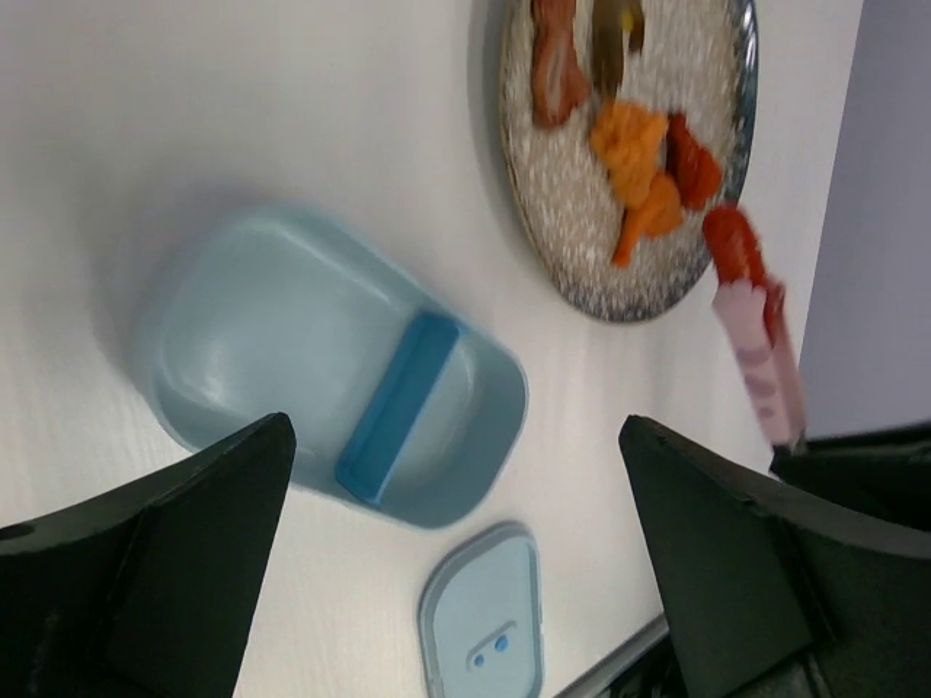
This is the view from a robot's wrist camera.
**Question:** Starting from the middle of the photo, should the arm slide right or left to avoid the speckled plate located at (696,66)?
**Answer:** Left

**Question:** Gust hitting the speckled plate located at (696,66) on its outward-facing side: would it move right or left in the photo?
**Answer:** Left

